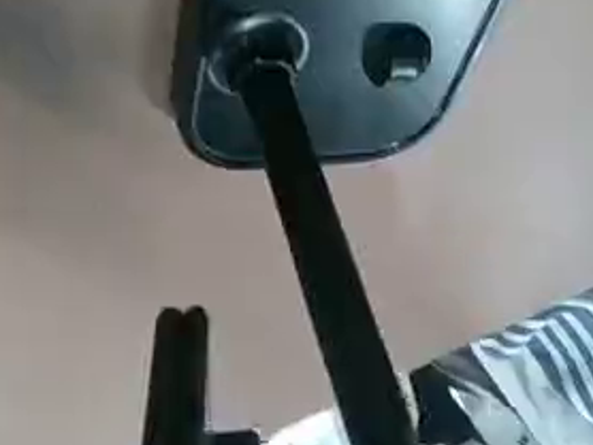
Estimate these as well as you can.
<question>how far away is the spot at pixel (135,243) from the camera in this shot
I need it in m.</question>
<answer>Roughly 0.41 m</answer>
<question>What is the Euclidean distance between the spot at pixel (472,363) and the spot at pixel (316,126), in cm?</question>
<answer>Roughly 88 cm</answer>
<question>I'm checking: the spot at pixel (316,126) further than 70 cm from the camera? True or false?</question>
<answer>False</answer>
